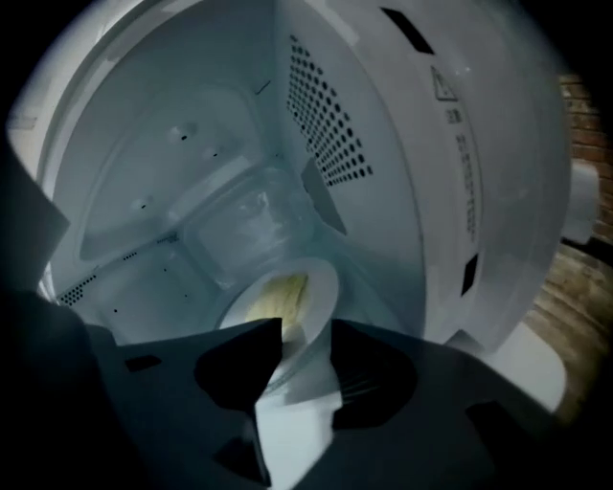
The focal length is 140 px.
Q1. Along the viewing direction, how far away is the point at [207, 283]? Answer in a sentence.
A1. The depth of the point at [207, 283] is 27.4 cm.

